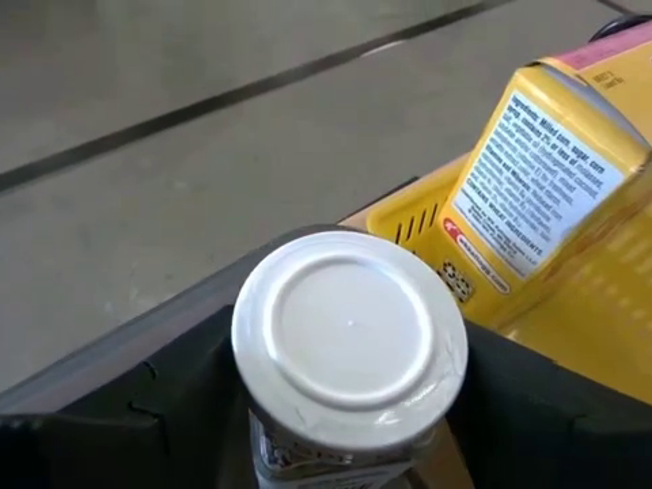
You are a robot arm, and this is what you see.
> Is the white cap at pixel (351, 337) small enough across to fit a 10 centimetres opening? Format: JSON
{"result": true}
